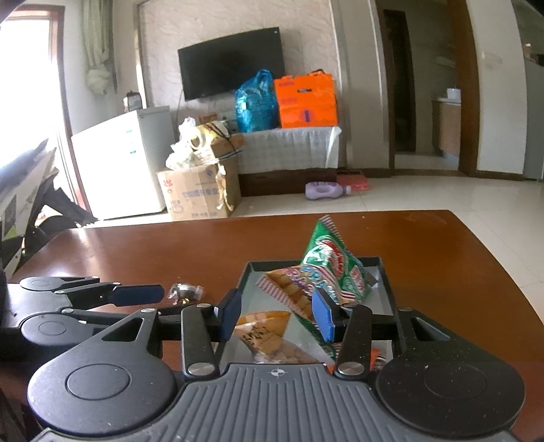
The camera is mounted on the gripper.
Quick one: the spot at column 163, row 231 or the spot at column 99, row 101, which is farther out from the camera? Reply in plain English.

The spot at column 99, row 101.

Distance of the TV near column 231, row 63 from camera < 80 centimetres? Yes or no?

no

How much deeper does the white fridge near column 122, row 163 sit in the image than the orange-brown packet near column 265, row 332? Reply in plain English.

Estimated 154 centimetres.

